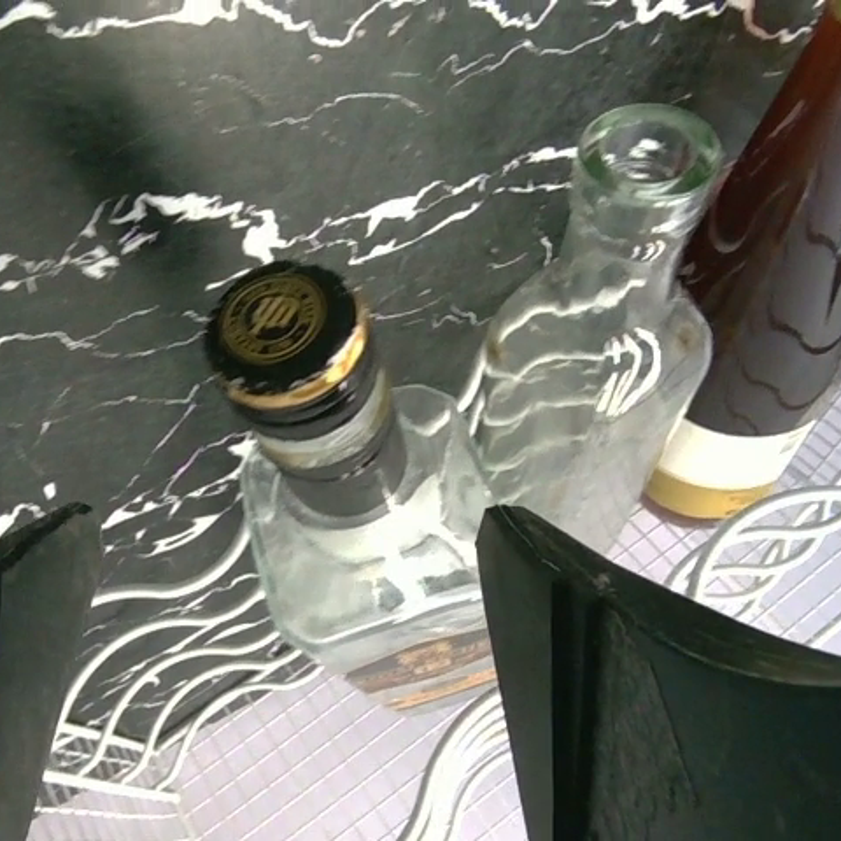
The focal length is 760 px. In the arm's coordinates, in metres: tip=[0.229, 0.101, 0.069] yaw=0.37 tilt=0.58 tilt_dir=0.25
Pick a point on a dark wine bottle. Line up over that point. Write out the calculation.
Dark wine bottle: pixel (789, 246)
Spot straight below the gripper: (154, 331)
Gap right in the image ~ 0.193 m
Gap up in the image ~ -0.029 m (as if seen from straight overhead; perspective puts the point's pixel above the landing spot)
Image right, in the arm's axes = (cos(yaw), sin(yaw)) = (cos(0.37), sin(0.37)) = (0.932, 0.362)
Image up, in the arm's axes = (-sin(yaw), cos(yaw)) = (-0.362, 0.932)
Move = gap right * image right + gap up * image up = 0.193 * (0.932, 0.362) + (-0.029) * (-0.362, 0.932) = (0.190, 0.043) m
Target = tip + move = (0.229, 0.101) + (0.190, 0.043) = (0.419, 0.144) m
Length of the move = sqrt(0.190**2 + 0.043**2) = 0.195 m
Lined up before moving (within 0.02 m)? 0.195 >= 0.02, so no
